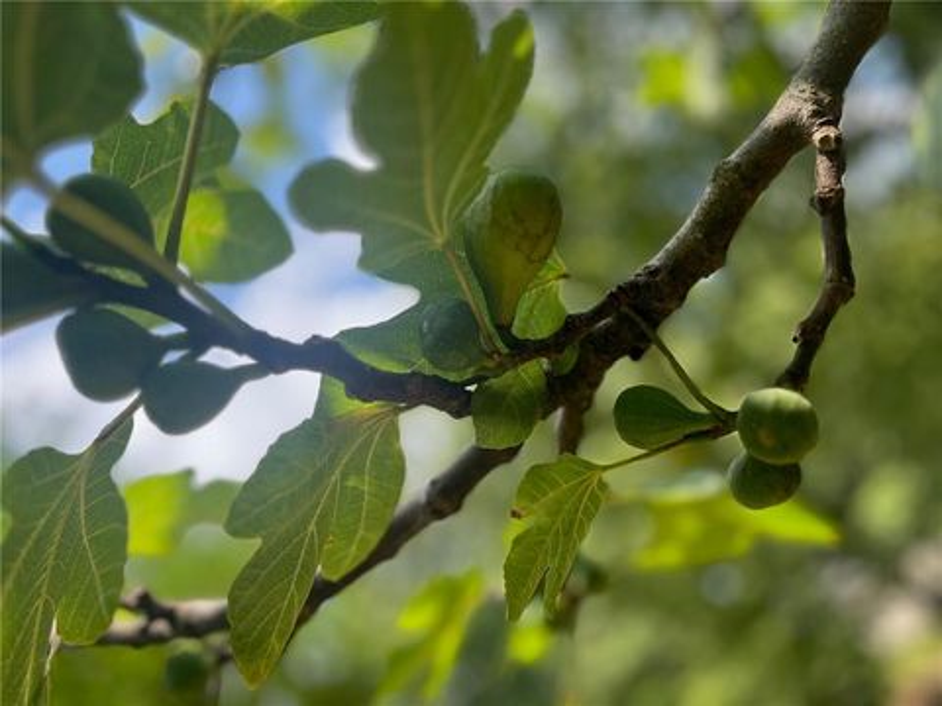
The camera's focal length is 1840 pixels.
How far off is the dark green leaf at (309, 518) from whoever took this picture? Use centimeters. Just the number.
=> 65.1
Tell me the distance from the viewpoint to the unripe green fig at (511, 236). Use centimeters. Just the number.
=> 58.8
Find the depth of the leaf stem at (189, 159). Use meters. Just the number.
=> 0.591
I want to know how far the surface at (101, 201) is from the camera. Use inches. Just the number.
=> 21.5
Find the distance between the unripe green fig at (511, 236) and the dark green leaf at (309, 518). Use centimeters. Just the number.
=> 13.4
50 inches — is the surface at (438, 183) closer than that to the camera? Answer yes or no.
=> Yes
